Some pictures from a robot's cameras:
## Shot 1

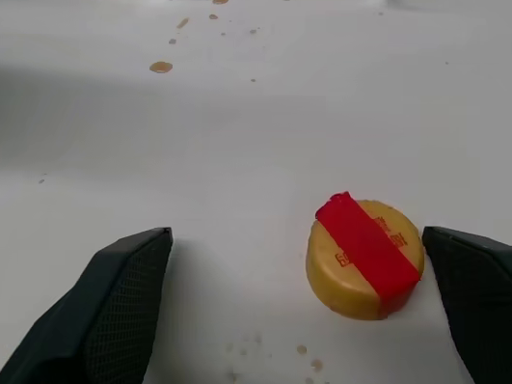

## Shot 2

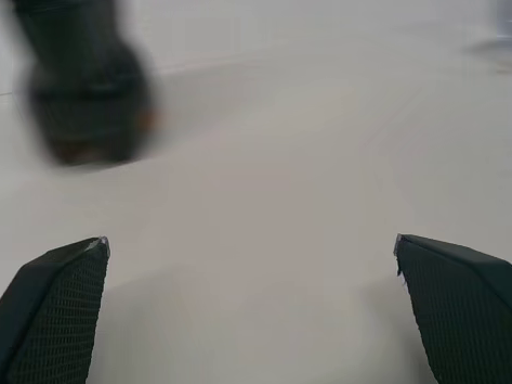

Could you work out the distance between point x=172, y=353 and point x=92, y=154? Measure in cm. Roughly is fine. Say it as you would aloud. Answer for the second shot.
Ten centimetres.
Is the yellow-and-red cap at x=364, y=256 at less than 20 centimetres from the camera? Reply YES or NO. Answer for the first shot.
YES.
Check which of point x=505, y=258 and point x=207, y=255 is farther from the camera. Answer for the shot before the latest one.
Point x=207, y=255.
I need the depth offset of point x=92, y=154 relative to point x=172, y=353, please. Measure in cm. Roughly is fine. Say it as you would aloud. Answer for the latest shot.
Six centimetres.
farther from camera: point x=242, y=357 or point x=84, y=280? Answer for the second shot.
Point x=242, y=357.
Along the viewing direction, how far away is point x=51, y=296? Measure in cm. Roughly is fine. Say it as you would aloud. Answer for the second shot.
Seven centimetres.
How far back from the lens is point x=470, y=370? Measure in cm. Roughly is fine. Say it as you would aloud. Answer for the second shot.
Seven centimetres.
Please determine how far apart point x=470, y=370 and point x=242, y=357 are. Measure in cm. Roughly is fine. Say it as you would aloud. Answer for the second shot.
Five centimetres.
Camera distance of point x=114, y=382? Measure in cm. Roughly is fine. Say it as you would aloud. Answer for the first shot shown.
Six centimetres.
